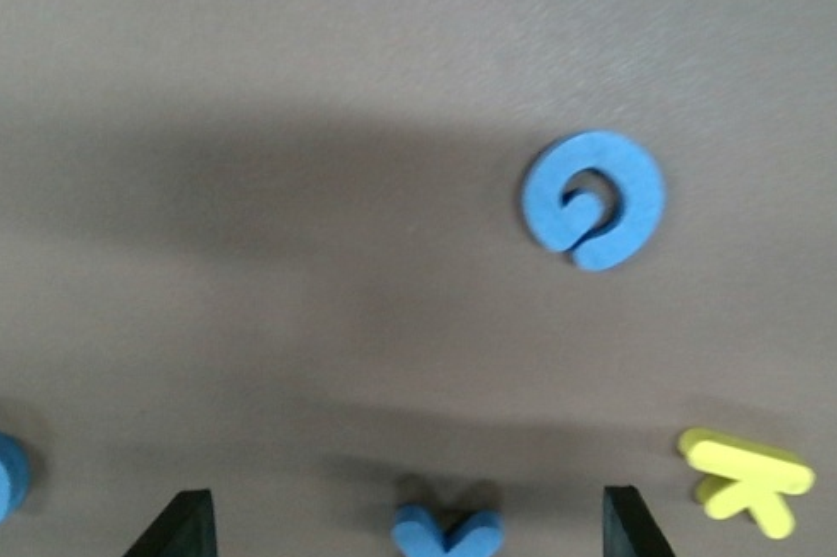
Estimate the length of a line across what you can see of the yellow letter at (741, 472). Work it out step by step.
Actual size ≈ 2.1 cm
Edges: (726, 518), (752, 442)
Apparent size = √((752 − 726)² + (518 − 442)²) = 80 px
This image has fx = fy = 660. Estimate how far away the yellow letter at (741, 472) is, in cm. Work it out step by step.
Depth = focal length × actual size ÷ apparent size = 660 × 2.1 ÷ 80 = 17.3 cm
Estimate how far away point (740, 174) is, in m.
0.158
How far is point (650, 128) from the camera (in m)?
0.156
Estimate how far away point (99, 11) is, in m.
0.150
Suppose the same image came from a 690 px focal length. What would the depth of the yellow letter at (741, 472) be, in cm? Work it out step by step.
Depth = focal length × actual size ÷ apparent size = 690 × 2.1 ÷ 80 = 18.1 cm
